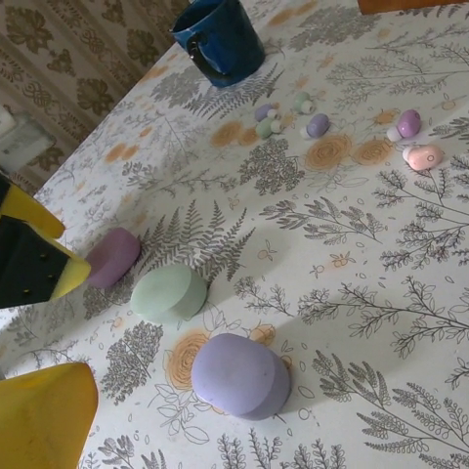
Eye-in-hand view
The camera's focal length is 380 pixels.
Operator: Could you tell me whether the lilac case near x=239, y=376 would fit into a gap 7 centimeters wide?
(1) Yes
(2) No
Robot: 1
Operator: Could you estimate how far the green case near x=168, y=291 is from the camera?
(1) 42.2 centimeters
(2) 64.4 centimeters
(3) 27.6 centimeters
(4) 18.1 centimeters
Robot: 3
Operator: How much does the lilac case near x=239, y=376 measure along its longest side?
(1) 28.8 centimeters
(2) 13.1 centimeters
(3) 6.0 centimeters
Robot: 3
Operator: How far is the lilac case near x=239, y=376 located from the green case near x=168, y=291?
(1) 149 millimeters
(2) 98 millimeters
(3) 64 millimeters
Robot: 2
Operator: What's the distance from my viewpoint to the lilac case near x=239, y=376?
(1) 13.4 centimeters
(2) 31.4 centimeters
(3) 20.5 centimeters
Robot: 3
